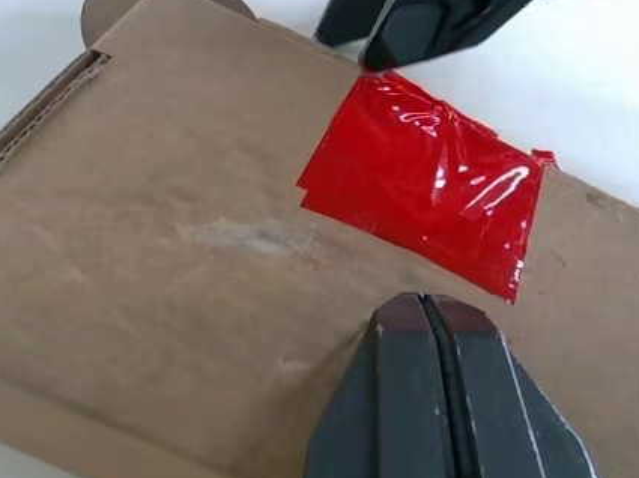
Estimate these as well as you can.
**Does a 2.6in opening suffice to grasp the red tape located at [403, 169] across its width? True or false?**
true

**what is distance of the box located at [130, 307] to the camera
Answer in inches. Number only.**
3.5

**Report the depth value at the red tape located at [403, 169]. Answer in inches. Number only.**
4.7

